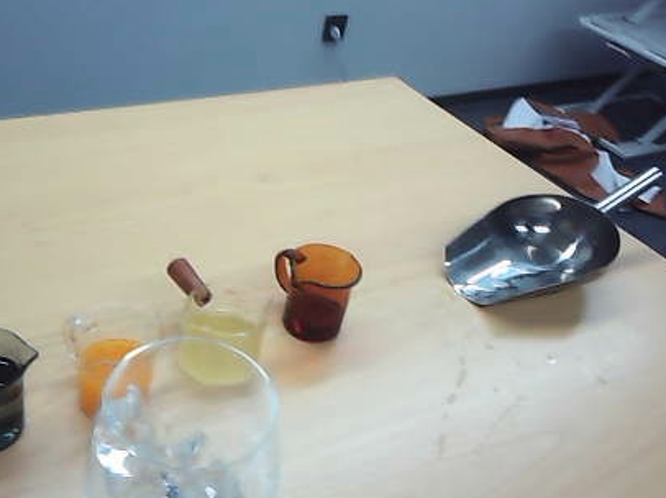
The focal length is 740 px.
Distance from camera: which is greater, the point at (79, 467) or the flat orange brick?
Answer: no flat orange brick in view
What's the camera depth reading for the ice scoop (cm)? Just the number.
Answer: 73.4
